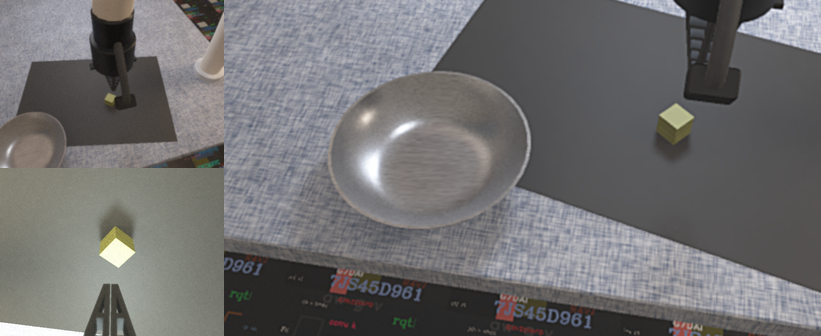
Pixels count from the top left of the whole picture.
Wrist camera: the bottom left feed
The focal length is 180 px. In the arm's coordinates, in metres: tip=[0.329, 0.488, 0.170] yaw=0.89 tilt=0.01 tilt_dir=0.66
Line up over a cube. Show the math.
Cube: pixel (117, 247)
Going straight down, the gripper lands at: (110, 225)
Gap right in the image ≈ 0.005 m
Gap up in the image ≈ -0.010 m
Image right, in the arm's axes = (cos(yaw), sin(yaw)) = (cos(0.89), sin(0.89)) = (0.629, 0.777)
Image up, in the arm's axes = (-sin(yaw), cos(yaw)) = (-0.777, 0.629)
Move = gap right × image right + gap up × image up = 0.005 × (0.629, 0.777) + (-0.010) × (-0.777, 0.629) = (0.011, -0.002) m
Target = tip + move = (0.329, 0.488) + (0.011, -0.002) = (0.340, 0.486) m
Distance to move = √(0.011² + (-0.002)²) = 0.011 m
Lined up already (within 0.02 m)? 0.011 < 0.02, so yes
